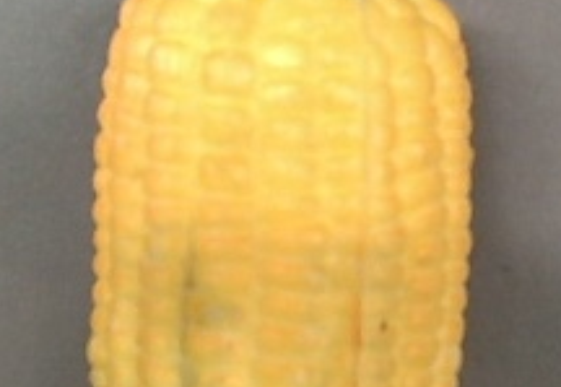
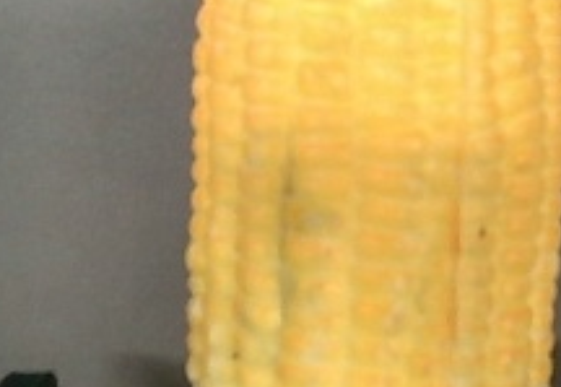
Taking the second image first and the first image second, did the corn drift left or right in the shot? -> left
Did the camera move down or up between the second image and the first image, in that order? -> up
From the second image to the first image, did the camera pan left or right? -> right
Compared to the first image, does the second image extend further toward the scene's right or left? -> left
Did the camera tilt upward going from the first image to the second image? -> no
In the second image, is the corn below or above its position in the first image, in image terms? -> above
